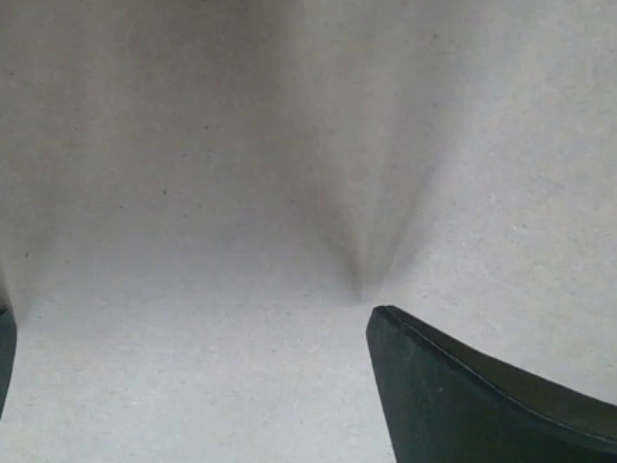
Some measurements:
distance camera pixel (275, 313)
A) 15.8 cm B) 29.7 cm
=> A
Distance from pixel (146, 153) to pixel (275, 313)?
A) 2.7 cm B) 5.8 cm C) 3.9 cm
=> B
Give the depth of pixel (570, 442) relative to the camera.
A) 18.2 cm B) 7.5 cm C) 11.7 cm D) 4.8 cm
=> B
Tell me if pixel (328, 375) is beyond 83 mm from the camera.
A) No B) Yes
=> B
